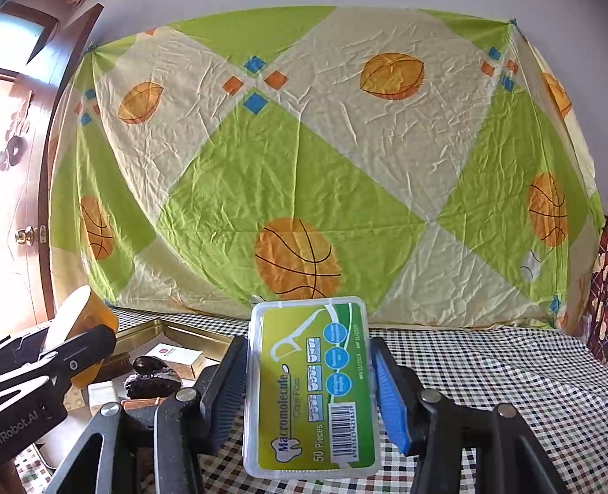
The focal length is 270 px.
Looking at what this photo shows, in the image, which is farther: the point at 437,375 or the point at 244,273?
the point at 244,273

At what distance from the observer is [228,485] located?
145 mm

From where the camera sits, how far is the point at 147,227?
53.8 cm

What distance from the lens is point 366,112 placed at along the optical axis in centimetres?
45.1

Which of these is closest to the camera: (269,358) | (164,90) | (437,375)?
(269,358)

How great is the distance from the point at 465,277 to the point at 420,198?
171 mm

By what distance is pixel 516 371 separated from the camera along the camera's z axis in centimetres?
27.7

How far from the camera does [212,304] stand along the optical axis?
544 mm

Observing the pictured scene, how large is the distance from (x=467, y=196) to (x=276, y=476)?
0.52 m

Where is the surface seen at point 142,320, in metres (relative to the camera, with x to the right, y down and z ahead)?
(-0.359, 0.156, 0.509)

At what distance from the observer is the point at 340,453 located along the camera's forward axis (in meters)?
0.07

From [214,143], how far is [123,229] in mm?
297

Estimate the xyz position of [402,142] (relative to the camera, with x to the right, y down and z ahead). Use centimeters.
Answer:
(17.8, -19.3, 44.7)

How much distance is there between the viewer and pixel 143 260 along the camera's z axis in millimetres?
540

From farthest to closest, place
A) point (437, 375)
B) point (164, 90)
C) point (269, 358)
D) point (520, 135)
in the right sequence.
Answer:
point (164, 90)
point (520, 135)
point (437, 375)
point (269, 358)

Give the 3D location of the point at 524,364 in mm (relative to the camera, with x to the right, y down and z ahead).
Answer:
(357, 179, 297)

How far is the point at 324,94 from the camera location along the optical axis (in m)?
0.46

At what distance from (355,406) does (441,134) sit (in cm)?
50.7

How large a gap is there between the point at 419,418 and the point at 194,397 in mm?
70

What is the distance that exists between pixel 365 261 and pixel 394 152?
0.21 metres

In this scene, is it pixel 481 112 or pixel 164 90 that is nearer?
pixel 481 112

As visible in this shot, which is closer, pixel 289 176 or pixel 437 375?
pixel 437 375

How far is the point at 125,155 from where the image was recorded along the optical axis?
1.656 feet
